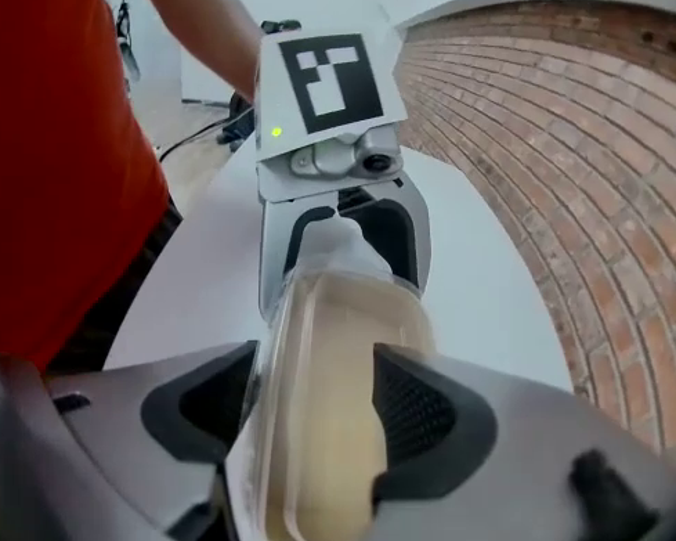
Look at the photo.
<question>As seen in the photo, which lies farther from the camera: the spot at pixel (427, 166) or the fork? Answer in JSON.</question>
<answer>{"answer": null}</answer>
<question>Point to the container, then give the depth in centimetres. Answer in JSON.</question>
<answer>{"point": [332, 400], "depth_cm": 14}</answer>
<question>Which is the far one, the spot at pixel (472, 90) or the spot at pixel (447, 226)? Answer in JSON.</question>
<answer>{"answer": "spot at pixel (472, 90)"}</answer>
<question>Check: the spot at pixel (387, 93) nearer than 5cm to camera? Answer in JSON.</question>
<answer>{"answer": false}</answer>
